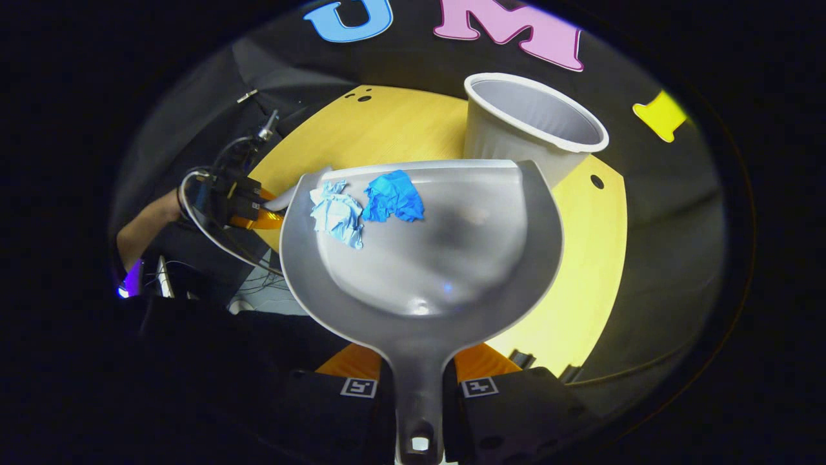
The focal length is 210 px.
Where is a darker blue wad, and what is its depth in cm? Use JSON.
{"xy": [393, 197], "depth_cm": 16.6}
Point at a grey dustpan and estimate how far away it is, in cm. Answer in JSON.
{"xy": [439, 258], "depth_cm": 15.5}
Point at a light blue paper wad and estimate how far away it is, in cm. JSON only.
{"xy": [337, 216], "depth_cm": 16.4}
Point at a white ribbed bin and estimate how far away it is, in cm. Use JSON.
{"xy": [529, 129], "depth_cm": 12.9}
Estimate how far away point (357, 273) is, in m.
0.15
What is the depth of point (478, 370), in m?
0.07
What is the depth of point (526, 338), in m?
0.21
